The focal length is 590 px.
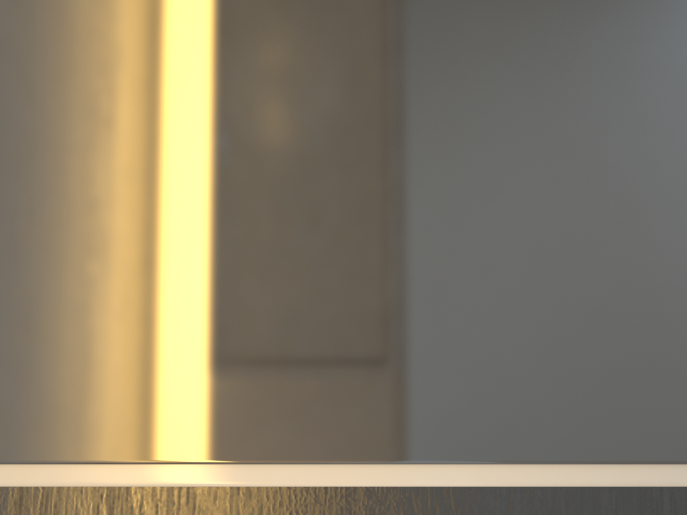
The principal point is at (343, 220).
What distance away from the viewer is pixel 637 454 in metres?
0.24

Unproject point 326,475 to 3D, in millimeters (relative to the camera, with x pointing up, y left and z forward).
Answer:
(-104, 7, 242)

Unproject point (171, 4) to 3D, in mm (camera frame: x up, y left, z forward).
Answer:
(92, 73, 252)

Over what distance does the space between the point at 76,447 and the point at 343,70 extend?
0.19 meters

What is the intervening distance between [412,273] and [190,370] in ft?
0.33

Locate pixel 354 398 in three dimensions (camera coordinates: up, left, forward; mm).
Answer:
(-73, -4, 241)

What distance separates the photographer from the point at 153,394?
0.24 metres

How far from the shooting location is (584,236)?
246mm

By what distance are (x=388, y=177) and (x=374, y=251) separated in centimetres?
3

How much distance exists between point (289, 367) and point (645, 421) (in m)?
0.15

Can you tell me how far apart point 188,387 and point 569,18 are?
22cm

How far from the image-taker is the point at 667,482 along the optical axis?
0.79 ft

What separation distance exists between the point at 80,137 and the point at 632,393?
0.82 ft

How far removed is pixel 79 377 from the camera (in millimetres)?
242

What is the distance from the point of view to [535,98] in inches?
9.8

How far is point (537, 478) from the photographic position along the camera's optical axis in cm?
24

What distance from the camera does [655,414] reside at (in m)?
0.24

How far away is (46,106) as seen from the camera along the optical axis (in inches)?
9.8
